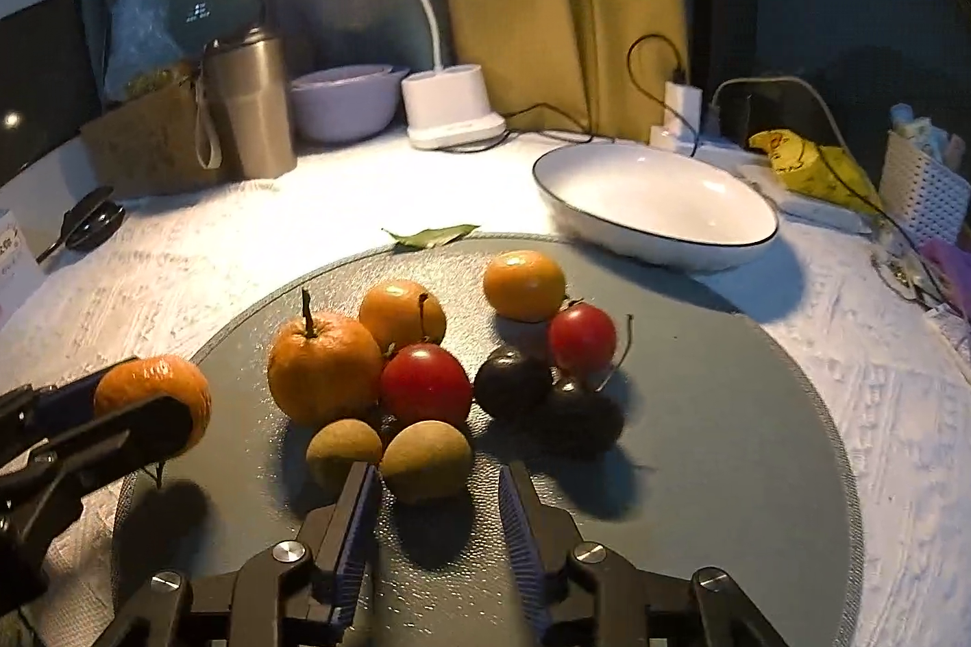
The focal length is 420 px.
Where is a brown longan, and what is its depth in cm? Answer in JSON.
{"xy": [426, 460], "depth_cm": 12.1}
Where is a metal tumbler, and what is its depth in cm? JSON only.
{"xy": [251, 103], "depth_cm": 31.6}
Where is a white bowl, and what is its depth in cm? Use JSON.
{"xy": [656, 205], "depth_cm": 26.2}
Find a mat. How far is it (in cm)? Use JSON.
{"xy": [717, 497], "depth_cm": 11.7}
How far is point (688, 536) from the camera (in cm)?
11.0
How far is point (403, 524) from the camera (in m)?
0.13
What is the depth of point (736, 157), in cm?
31.4
